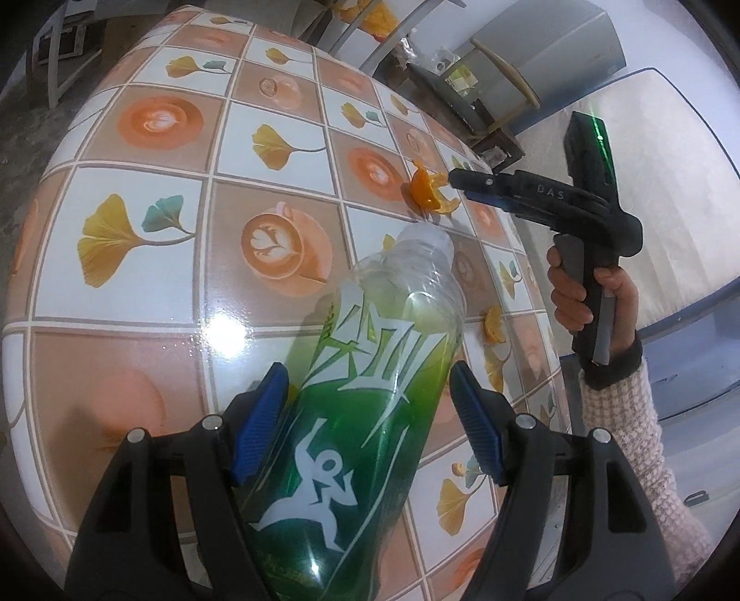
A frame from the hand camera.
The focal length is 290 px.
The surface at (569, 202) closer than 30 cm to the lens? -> Yes
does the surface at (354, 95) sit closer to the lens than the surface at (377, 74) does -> Yes
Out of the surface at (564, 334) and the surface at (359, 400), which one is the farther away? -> The surface at (564, 334)
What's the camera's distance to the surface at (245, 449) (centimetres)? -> 7 cm
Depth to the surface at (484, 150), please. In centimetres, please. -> 124 cm
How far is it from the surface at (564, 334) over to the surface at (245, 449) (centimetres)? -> 166 cm
